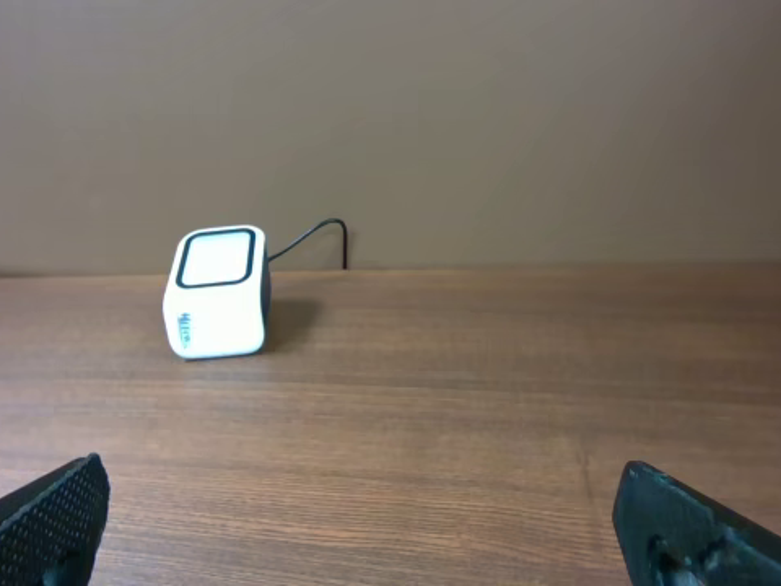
**Question:** Along the approach vector, what's the offset from the TCP to the small white barcode scanner at column 220, row 287, in mm?
**Answer:** 363 mm

**Question:** Which way must you shift to be aligned with the small white barcode scanner at column 220, row 287: left or right?
**Answer:** left

